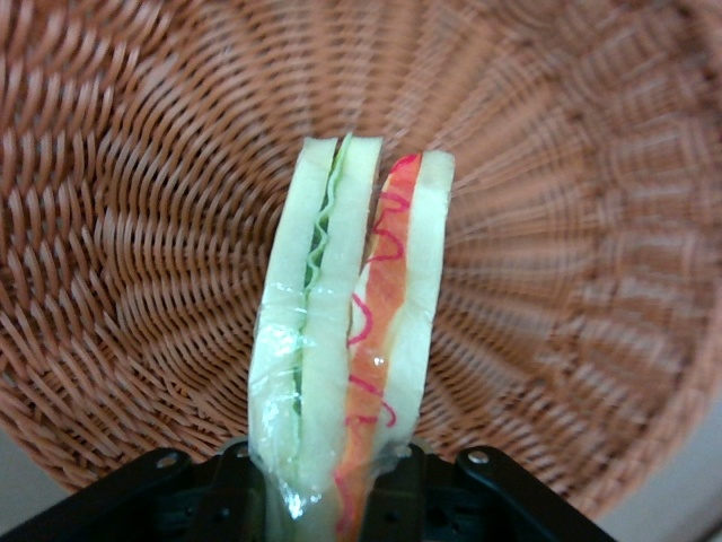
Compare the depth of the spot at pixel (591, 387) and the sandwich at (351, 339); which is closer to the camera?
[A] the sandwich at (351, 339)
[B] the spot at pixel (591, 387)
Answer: A
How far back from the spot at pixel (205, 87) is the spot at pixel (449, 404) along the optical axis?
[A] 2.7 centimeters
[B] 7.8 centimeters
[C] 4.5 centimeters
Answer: C
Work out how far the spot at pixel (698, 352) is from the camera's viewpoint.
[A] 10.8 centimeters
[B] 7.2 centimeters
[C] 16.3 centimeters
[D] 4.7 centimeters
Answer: C
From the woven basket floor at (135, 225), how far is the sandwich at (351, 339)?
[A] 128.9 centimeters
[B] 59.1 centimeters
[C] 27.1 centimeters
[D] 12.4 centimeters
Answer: D
